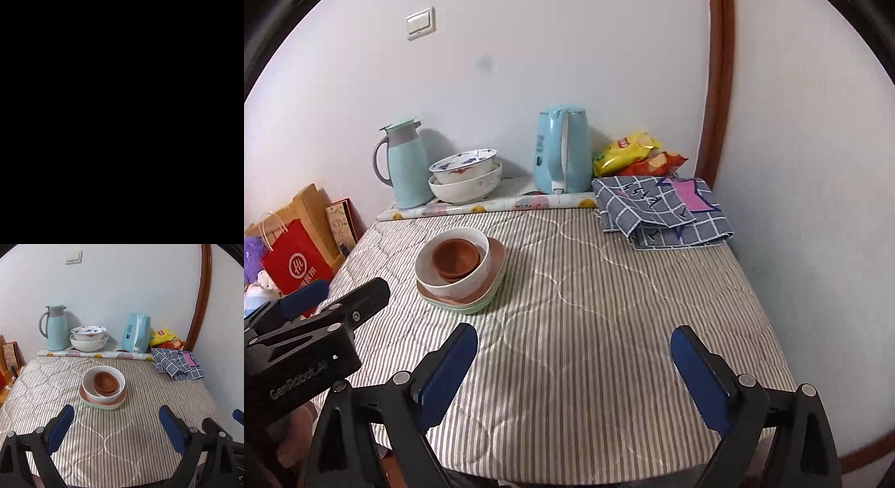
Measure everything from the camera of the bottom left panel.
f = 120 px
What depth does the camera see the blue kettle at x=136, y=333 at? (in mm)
530 mm.
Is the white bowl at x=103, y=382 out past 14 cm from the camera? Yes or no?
Yes.
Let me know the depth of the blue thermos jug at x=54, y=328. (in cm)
47.6 cm.
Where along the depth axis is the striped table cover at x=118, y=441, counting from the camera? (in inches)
9.8 in.
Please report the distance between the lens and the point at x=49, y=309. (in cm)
42.8 cm.
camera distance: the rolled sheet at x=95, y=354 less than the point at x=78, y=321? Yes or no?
Yes.
